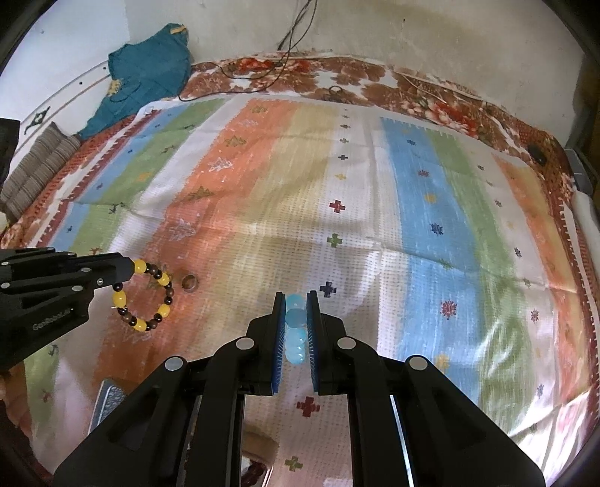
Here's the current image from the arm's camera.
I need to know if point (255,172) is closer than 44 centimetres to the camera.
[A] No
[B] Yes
B
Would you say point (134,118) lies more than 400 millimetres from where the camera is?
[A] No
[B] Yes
B
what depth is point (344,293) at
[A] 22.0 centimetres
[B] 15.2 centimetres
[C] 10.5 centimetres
A
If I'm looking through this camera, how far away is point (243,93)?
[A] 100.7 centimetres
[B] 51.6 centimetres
B
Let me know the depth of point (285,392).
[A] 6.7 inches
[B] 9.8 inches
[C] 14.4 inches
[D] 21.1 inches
A
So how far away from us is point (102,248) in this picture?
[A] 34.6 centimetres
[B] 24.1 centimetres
B
